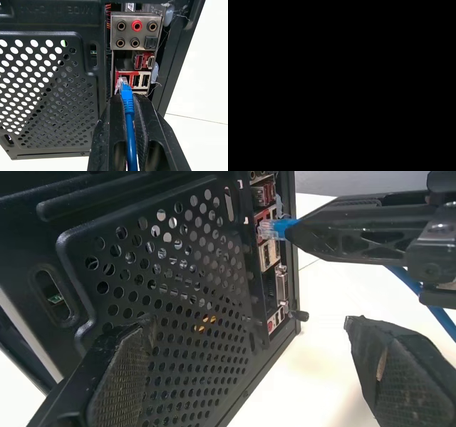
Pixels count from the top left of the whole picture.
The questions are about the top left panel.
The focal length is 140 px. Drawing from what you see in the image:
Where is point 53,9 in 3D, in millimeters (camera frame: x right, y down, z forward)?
(-39, -50, 92)

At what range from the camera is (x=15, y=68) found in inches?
4.51

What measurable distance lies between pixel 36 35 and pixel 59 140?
0.12 meters

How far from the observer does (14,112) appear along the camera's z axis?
0.458 ft

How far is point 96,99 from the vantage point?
138 mm

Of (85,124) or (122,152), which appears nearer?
(122,152)

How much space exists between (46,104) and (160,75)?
0.369 ft

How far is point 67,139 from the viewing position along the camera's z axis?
6.68 inches

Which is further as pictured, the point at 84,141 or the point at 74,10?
the point at 84,141

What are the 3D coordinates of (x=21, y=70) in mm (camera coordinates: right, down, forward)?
(-76, -13, 116)

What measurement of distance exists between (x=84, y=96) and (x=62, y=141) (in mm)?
76

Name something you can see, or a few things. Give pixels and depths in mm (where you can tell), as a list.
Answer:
- blue ethernet cable (127, 107)
- port (124, 76): 132 mm

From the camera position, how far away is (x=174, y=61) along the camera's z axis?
0.12 meters

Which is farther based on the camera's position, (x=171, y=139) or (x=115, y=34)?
(x=115, y=34)

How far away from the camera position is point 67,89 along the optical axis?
0.423ft

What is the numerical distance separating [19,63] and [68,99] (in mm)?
50

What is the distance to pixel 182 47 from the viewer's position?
0.389ft

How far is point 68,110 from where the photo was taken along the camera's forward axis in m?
0.14
